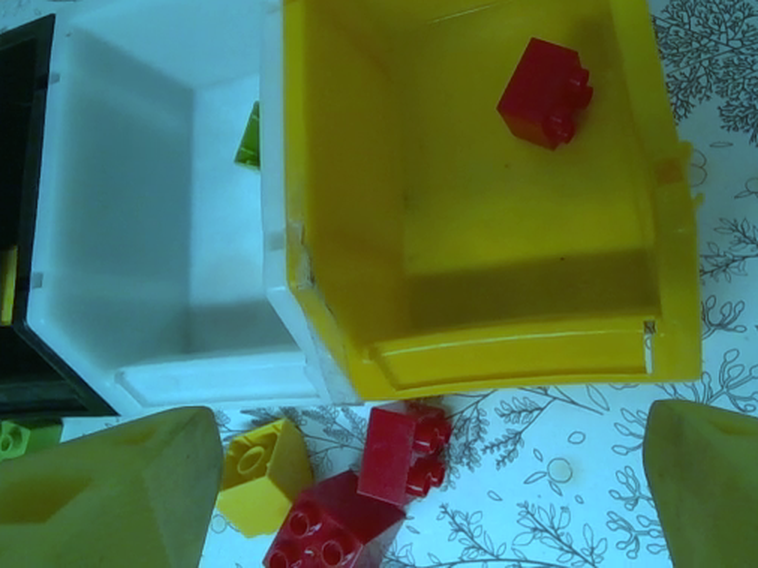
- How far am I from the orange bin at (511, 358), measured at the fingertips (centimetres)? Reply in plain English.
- I'd put it at 10.5cm.
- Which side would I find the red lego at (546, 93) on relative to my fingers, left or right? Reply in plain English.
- Right, no doubt.
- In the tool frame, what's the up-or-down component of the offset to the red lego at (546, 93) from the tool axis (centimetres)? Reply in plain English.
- You need 1.8cm up.
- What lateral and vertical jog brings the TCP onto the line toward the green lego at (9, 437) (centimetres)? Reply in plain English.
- 21.2cm to the left and 15.9cm down to line up with the green lego at (9, 437).
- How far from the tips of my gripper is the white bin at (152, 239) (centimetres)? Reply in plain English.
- 22.9cm.
